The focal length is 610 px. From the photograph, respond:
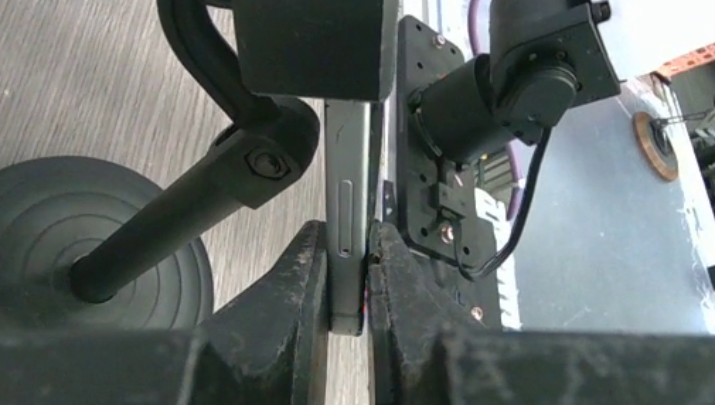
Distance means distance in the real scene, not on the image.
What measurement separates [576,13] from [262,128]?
0.243m

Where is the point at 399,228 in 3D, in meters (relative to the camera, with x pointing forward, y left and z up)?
(0.389, -0.027, -0.016)

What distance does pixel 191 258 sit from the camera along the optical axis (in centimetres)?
28.5

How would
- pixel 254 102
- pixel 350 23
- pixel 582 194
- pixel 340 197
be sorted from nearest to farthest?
1. pixel 350 23
2. pixel 340 197
3. pixel 254 102
4. pixel 582 194

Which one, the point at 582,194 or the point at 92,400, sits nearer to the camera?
the point at 92,400

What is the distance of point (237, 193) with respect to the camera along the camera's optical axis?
15.4 centimetres

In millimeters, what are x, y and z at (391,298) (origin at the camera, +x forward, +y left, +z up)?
(94, -5, -14)

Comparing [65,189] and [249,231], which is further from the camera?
[249,231]

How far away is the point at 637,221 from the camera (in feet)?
2.117

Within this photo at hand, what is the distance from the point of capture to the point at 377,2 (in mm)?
86

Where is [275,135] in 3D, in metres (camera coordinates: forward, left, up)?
(0.143, 0.019, 0.016)

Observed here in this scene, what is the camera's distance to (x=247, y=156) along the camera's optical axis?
0.477ft

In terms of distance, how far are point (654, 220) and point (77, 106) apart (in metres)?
0.610

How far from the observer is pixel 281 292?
97mm

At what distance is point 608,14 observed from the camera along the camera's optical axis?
0.321 m

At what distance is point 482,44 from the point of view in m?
0.550

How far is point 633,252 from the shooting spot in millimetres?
608

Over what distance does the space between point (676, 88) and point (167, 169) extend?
2.895ft

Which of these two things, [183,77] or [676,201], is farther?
[676,201]

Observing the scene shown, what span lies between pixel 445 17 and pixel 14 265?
418 millimetres

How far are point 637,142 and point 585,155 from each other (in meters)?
0.154

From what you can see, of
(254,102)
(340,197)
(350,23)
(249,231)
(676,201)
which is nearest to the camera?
(350,23)

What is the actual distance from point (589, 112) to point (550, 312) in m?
0.292
